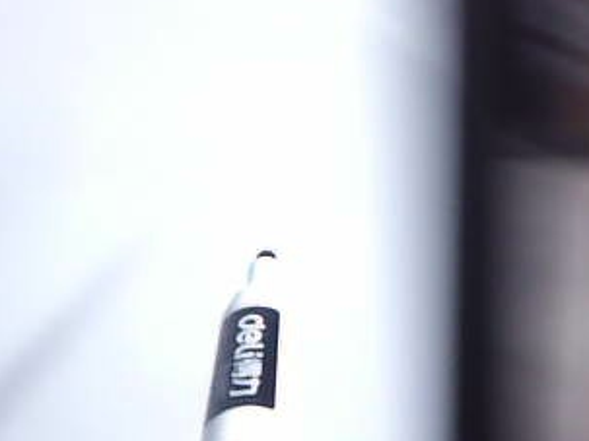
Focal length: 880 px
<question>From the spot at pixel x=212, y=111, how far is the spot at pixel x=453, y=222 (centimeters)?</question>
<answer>9.5 centimetres</answer>
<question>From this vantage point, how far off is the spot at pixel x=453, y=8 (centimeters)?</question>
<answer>28.9 centimetres</answer>
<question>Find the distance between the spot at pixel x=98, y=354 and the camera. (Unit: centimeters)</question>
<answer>33.5 centimetres</answer>
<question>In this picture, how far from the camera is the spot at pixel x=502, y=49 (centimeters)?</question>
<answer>28.7 centimetres</answer>
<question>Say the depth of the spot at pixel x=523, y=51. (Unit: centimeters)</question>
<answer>29.0 centimetres</answer>
